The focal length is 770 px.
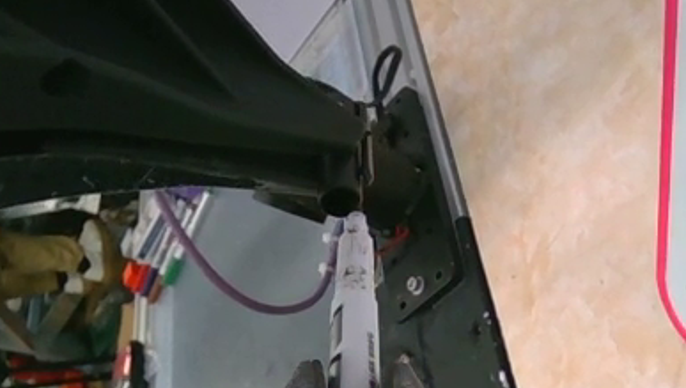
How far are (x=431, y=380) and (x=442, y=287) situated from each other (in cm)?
6.4

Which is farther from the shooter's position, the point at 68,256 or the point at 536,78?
the point at 68,256

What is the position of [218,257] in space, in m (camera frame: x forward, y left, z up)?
(0.879, 0.140, -0.074)

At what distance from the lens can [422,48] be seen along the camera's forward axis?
66.4 centimetres

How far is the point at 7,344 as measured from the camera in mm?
3542

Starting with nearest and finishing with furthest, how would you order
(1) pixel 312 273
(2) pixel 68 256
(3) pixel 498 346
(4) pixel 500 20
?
(3) pixel 498 346 < (4) pixel 500 20 < (1) pixel 312 273 < (2) pixel 68 256

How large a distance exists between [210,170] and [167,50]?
0.028 metres

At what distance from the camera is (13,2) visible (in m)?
0.153

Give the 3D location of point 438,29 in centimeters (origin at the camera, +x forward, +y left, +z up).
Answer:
(65.1, -8.0, 13.6)

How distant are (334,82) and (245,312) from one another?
24.5 cm

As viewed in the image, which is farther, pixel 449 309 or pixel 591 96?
pixel 449 309

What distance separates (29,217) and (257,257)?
115.70 inches

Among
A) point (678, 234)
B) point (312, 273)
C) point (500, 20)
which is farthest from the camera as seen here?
point (312, 273)

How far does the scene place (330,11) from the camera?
32.91 inches

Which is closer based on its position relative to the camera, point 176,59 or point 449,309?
point 176,59

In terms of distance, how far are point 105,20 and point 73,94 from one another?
30mm

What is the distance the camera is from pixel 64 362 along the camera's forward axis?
3716 millimetres

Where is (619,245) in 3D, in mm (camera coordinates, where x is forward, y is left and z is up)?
(417, -154, -29)

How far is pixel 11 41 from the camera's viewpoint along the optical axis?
13.4 centimetres

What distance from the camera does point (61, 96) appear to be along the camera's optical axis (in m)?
0.147

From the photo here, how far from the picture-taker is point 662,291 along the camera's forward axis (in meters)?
0.338

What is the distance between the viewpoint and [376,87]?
2.281 ft

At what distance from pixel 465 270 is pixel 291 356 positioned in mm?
217
